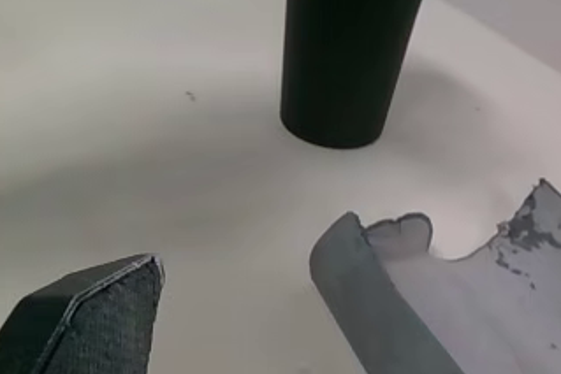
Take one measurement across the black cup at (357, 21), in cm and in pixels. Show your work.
Actual span ≈ 6.3 cm
Edges: (287, 19), (414, 23)
Span in the image = √((414 - 287)² + (23 - 19)²) = 127 px
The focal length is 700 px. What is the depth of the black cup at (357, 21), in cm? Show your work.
Depth = focal length × actual span / span in the image = 700 × 6.3 / 127 = 34.7 cm
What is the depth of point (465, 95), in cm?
45.4
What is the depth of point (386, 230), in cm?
27.6
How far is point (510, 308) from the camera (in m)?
0.279
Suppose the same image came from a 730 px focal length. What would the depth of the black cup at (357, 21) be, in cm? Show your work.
Depth = focal length × actual span / span in the image = 730 × 6.3 / 127 = 36.2 cm
